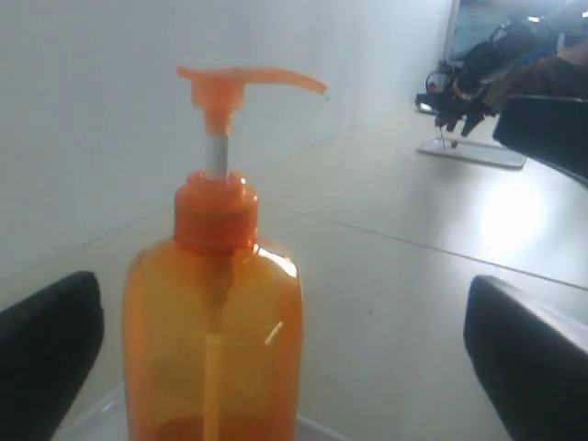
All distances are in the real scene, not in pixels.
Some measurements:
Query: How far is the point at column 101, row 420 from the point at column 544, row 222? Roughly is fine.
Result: about 28 inches
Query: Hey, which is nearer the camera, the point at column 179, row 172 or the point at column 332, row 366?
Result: the point at column 332, row 366
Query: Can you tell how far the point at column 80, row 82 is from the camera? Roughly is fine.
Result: about 22 inches
